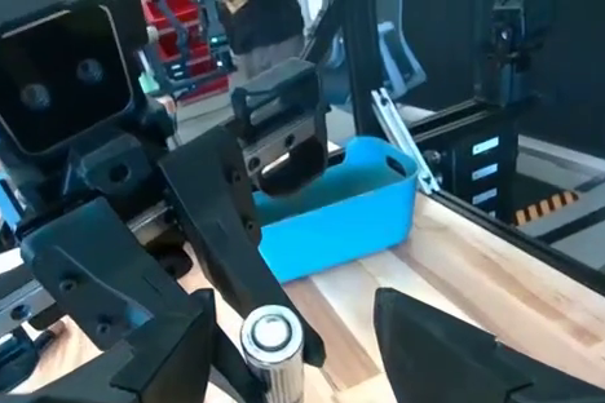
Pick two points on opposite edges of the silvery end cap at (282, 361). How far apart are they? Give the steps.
Real size ≈ 1.5 cm
Endpoints: (246, 361), (303, 361)
Apparent size = 303 - 246 = 57 px
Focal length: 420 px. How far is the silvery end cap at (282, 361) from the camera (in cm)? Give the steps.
Distance = focal length · real size / apparent size = 420 · 1.5 / 57 = 11.1 cm
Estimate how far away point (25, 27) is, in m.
0.114
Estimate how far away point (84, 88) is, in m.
0.133
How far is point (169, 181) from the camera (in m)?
0.135
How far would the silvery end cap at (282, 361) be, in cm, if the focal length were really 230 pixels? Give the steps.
Distance = focal length · real size / apparent size = 230 · 1.5 / 57 = 6.1 cm
